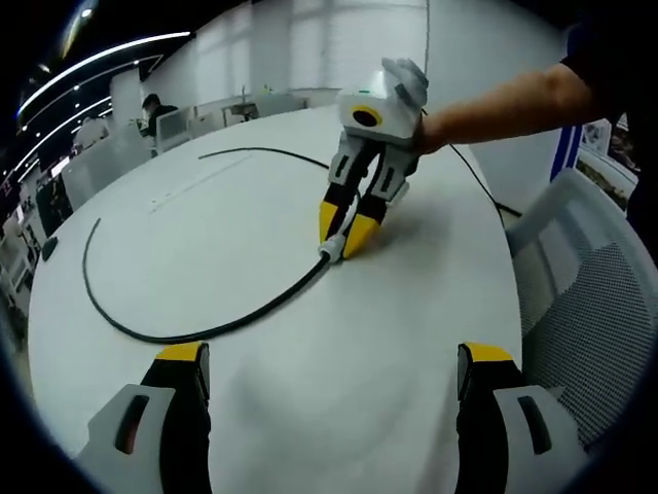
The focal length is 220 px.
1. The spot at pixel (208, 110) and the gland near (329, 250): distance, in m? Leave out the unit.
4.299
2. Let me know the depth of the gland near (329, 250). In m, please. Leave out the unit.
0.210
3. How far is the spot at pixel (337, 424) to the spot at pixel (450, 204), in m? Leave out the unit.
0.347
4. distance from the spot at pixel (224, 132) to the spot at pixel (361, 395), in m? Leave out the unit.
1.111
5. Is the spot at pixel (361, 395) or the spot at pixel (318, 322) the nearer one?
spot at pixel (361, 395)
